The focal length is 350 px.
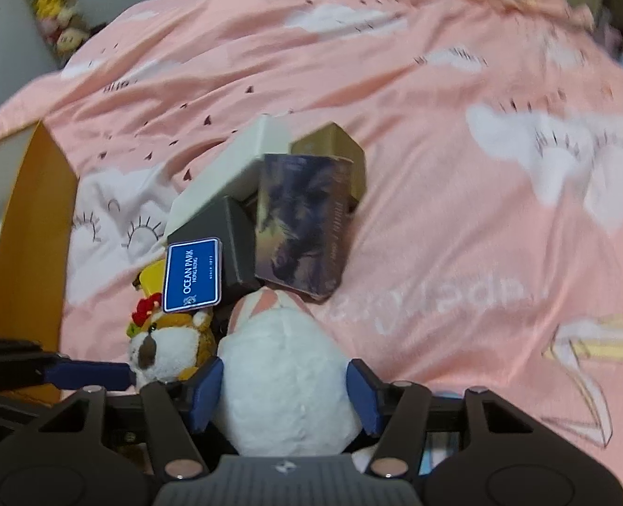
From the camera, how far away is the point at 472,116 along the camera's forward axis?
0.247 meters

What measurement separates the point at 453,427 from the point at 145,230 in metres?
0.350

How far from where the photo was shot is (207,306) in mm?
210

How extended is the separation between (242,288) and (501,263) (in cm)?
16.8

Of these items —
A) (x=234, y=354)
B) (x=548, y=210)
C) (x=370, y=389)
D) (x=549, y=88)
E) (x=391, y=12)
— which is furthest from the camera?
(x=391, y=12)

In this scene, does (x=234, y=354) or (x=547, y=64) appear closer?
(x=234, y=354)

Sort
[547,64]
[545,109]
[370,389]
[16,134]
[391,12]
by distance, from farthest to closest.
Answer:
[391,12] → [547,64] → [545,109] → [16,134] → [370,389]

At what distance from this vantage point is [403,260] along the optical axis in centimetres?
19.3

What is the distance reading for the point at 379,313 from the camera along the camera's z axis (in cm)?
16.9

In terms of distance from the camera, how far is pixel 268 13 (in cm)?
52.8

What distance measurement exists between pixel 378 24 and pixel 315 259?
0.562 m

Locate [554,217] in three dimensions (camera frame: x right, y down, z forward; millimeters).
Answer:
(160, -27, 191)

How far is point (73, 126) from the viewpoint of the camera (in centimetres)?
45.9

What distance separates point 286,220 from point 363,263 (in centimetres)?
5.6

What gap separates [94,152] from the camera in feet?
1.306

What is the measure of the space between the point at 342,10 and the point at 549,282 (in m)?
0.623

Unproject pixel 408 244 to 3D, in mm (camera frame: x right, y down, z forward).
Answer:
(58, -6, 204)

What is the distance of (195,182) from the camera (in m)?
0.322

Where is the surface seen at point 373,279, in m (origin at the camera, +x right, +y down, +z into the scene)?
(0.034, 0.014, 0.191)

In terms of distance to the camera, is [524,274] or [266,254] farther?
[266,254]

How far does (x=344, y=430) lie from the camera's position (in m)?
0.120

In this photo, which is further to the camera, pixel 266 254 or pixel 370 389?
pixel 266 254

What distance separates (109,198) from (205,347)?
26.3 centimetres
